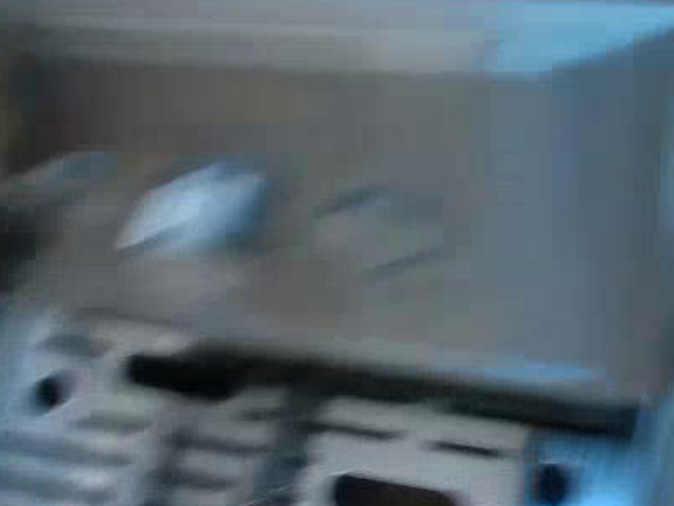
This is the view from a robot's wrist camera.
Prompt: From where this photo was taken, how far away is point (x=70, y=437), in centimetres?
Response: About 43.4 centimetres.

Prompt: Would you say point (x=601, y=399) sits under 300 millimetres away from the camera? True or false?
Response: False.

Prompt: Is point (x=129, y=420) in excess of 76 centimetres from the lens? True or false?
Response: False.

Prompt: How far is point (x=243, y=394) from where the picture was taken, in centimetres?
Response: About 42.3 centimetres.

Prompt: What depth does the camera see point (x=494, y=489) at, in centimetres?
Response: About 37.1 centimetres.

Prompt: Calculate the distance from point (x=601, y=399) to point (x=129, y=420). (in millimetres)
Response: About 193 millimetres.

